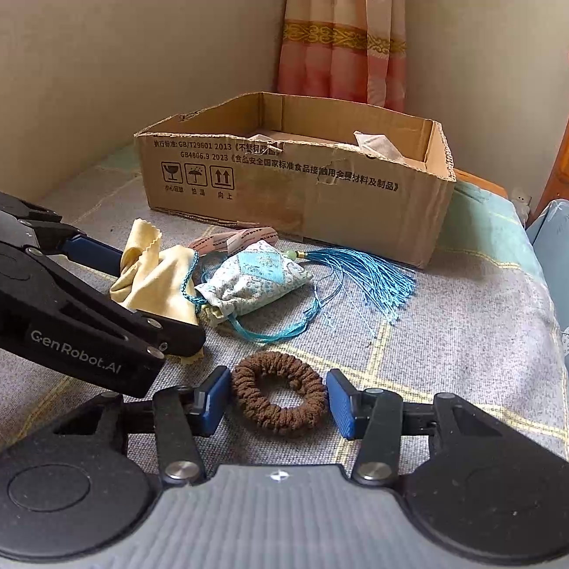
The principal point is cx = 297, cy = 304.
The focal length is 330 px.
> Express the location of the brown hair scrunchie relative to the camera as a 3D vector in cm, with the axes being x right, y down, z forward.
(-0.4, 5.1, 13.5)
